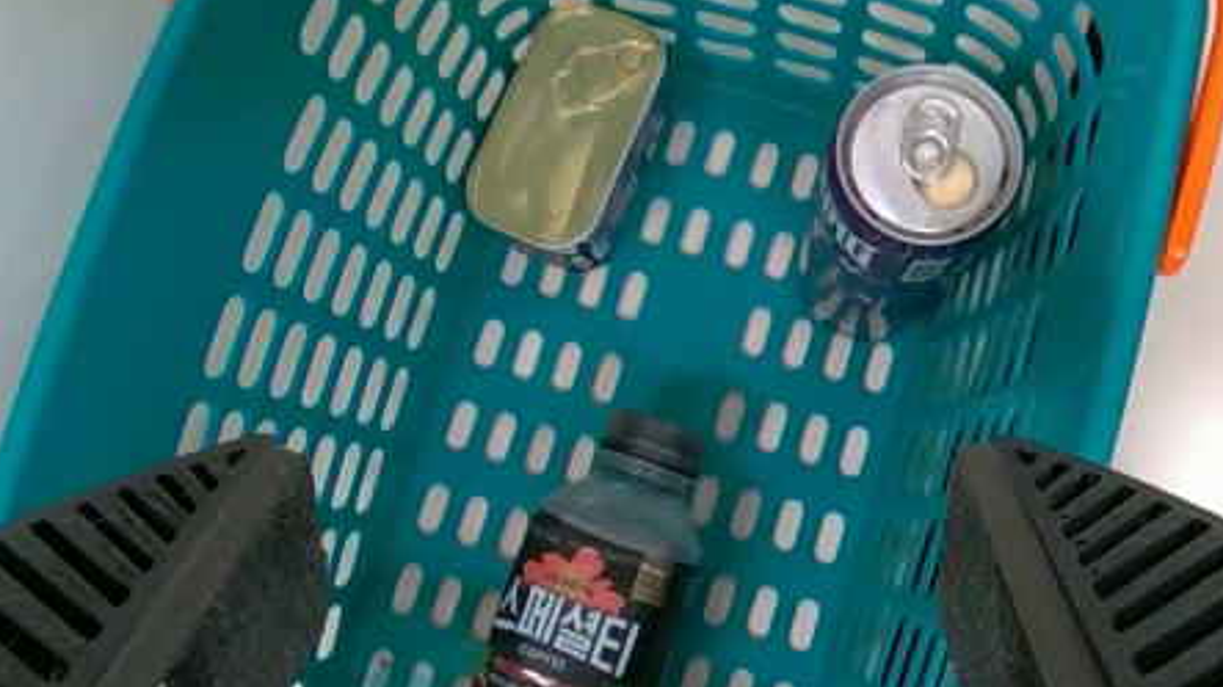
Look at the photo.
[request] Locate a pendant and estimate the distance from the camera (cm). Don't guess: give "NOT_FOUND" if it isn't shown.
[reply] NOT_FOUND
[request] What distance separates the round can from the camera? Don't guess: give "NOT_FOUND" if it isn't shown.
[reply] 31.5 cm
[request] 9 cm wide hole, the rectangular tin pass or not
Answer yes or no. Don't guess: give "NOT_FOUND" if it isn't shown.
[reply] yes
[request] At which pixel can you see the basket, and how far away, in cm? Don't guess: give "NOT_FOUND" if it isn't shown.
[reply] column 111, row 318, 27.8 cm
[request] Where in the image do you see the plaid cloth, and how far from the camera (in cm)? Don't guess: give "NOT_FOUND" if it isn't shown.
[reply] NOT_FOUND
